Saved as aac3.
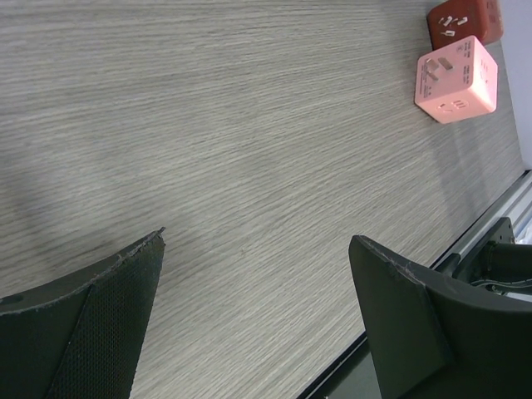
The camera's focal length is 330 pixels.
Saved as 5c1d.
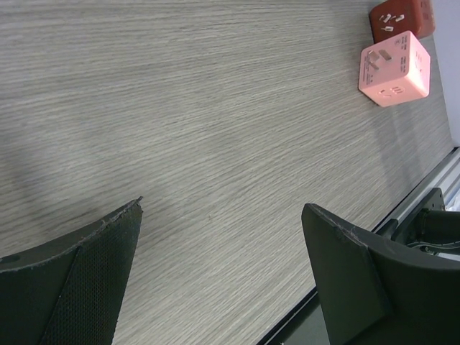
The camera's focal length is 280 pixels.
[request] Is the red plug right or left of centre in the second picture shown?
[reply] right
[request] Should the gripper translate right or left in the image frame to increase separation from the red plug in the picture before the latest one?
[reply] left
